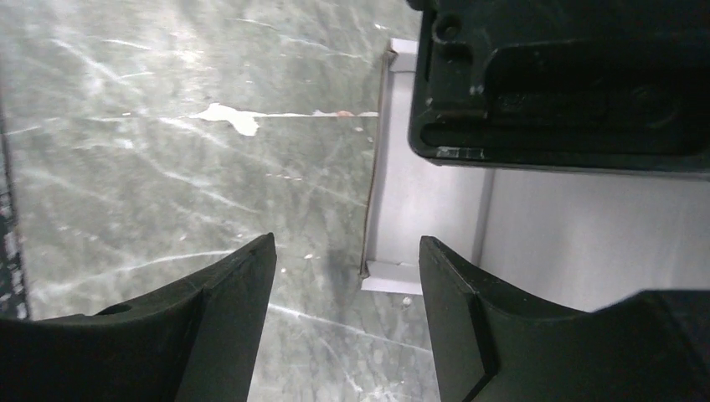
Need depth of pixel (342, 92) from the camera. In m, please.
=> 0.209 meters.
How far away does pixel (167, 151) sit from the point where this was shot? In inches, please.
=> 8.1 inches.
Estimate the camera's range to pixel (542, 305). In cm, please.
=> 7.5 centimeters.
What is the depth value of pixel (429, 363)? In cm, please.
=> 23.9 centimeters.
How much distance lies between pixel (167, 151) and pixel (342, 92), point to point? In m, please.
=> 0.105 meters.
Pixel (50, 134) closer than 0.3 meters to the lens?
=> Yes.
